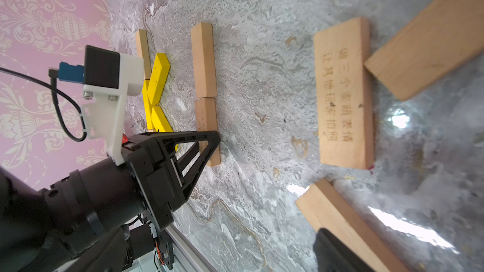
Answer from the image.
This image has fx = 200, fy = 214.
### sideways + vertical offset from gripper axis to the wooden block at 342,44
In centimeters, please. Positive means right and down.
(6.7, -7.9)

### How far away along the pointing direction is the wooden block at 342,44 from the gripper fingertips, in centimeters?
5.2

